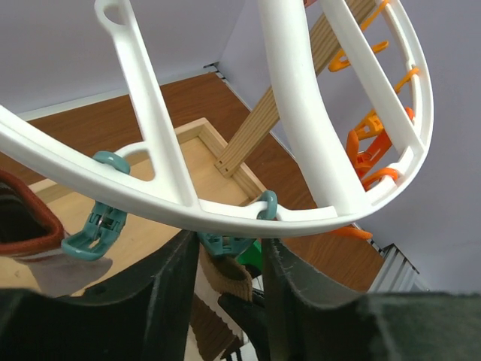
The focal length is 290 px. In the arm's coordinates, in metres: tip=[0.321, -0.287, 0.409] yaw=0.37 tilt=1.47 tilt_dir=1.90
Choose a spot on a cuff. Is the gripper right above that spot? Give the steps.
Cuff: at (225, 282)
Going straight down, the gripper lands at: (229, 231)
Offset right in the image ≈ 0.010 m
Offset up in the image ≈ -0.017 m
Image right, in the arm's axes = (cos(yaw), sin(yaw)) = (cos(0.37), sin(0.37)) = (0.932, 0.362)
Image up, in the arm's axes = (-sin(yaw), cos(yaw)) = (-0.362, 0.932)
Move = offset right · image right + offset up · image up = 0.010 · (0.932, 0.362) + (-0.017) · (-0.362, 0.932) = (0.015, -0.012) m
Target = tip + move = (0.321, -0.287) + (0.015, -0.012) = (0.336, -0.299) m
Length of the move = √(0.015² + (-0.012)²) = 0.019 m
Lined up (within 0.02 m)? 0.019 < 0.02, so yes
